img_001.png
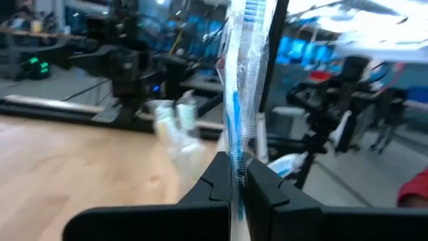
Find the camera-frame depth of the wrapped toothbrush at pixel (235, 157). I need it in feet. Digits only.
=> 0.3
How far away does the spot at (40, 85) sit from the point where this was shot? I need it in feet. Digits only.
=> 12.2
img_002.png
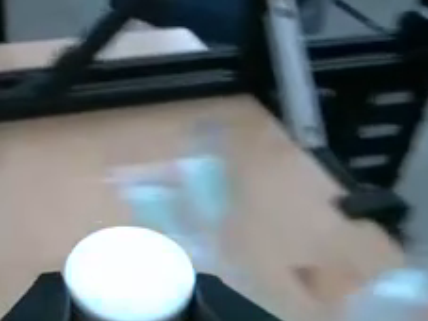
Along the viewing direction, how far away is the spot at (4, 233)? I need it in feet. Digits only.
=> 1.5
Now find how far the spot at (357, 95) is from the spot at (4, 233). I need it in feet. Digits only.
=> 1.4
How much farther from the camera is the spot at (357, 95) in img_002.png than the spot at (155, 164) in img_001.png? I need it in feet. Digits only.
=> 0.9
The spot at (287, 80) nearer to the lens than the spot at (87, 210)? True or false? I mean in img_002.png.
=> False.
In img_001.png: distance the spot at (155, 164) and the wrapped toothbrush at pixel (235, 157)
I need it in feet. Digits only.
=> 1.3
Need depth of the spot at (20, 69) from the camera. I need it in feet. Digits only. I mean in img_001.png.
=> 12.6
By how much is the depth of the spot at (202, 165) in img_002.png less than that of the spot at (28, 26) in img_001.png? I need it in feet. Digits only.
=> 11.2
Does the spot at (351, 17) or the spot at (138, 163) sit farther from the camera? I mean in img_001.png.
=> spot at (351, 17)
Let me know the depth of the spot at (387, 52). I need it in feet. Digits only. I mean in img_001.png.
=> 12.4
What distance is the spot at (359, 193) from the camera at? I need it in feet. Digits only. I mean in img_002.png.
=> 1.8
